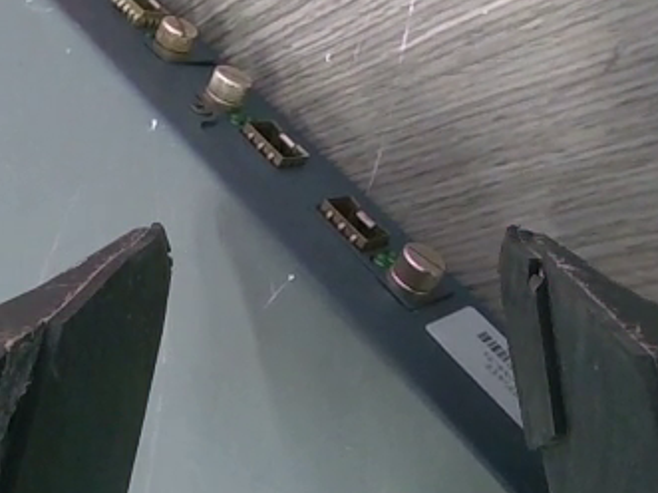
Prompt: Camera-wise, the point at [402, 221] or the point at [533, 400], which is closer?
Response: the point at [533, 400]

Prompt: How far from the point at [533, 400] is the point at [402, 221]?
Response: 7.0 cm

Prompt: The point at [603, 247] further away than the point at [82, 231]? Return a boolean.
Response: false

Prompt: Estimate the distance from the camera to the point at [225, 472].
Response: 17.9 cm

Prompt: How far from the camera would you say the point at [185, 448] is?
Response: 18.7 cm

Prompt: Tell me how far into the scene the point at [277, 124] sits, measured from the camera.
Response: 20.0 cm

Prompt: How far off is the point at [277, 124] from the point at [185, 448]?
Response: 8.1 cm

